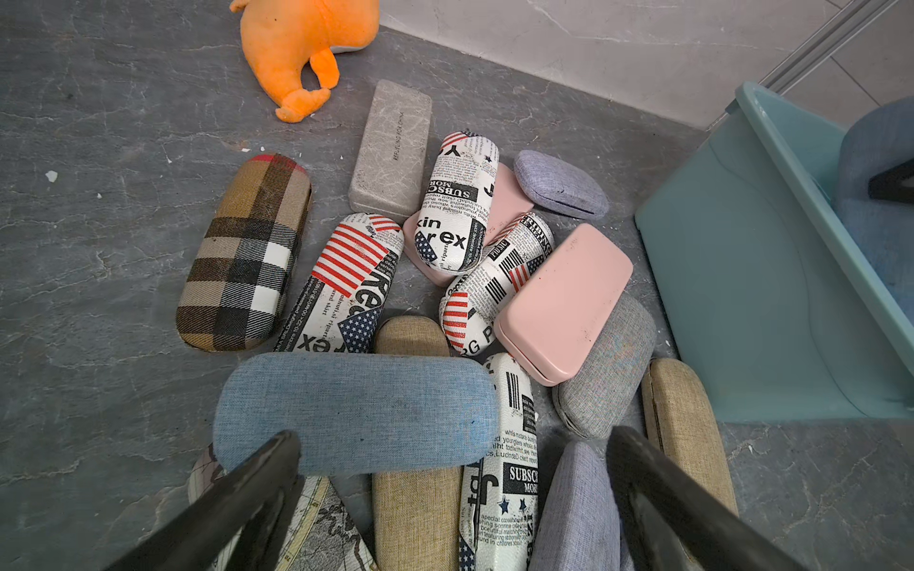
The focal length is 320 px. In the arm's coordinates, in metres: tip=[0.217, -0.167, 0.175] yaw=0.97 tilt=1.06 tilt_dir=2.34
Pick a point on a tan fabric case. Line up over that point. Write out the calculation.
Tan fabric case: at (415, 498)
Spot straight below the gripper: (395, 467)
Error right in the picture ≈ 0.020 m
Error up in the picture ≈ -0.014 m
Picture right, in the arm's axes = (cos(yaw), sin(yaw)) = (cos(0.97), sin(0.97)) = (0.565, 0.825)
Picture up, in the arm's axes = (-sin(yaw), cos(yaw)) = (-0.825, 0.565)
Move = error right × picture right + error up × picture up = 0.020 × (0.565, 0.825) + (-0.014) × (-0.825, 0.565) = (0.023, 0.009) m
Goal = tip + move = (0.217, -0.167) + (0.023, 0.009) = (0.240, -0.158) m
Length of the move = √(0.023² + 0.009²) = 0.025 m
Already lined up (within 0.02 m)? 0.025 ≥ 0.02, so no
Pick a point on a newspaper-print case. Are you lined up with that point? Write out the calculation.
Newspaper-print case: at (500, 469)
Spot straight below the gripper: (395, 467)
Error right in the picture ≈ 0.068 m
Error up in the picture ≈ -0.001 m
Picture right, in the arm's axes = (cos(yaw), sin(yaw)) = (cos(0.97), sin(0.97)) = (0.565, 0.825)
Picture up, in the arm's axes = (-sin(yaw), cos(yaw)) = (-0.825, 0.565)
Move = error right × picture right + error up × picture up = 0.068 × (0.565, 0.825) + (-0.001) × (-0.825, 0.565) = (0.039, 0.056) m
Goal = tip + move = (0.217, -0.167) + (0.039, 0.056) = (0.256, -0.111) m
Length of the move = √(0.039² + 0.056²) = 0.068 m
Lined up (within 0.02 m)? 0.068 ≥ 0.02, so no
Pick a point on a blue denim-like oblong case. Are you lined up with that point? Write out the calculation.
Blue denim-like oblong case: at (355, 409)
Spot straight below the gripper: (395, 467)
Error right in the picture ≈ -0.026 m
Error up in the picture ≈ 0.026 m
Picture right, in the arm's axes = (cos(yaw), sin(yaw)) = (cos(0.97), sin(0.97)) = (0.565, 0.825)
Picture up, in the arm's axes = (-sin(yaw), cos(yaw)) = (-0.825, 0.565)
Move = error right × picture right + error up × picture up = -0.026 × (0.565, 0.825) + 0.026 × (-0.825, 0.565) = (-0.036, -0.007) m
Goal = tip + move = (0.217, -0.167) + (-0.036, -0.007) = (0.181, -0.174) m
Length of the move = √((-0.036)² + (-0.007)²) = 0.037 m
Lined up (within 0.02 m)? 0.037 ≥ 0.02, so no
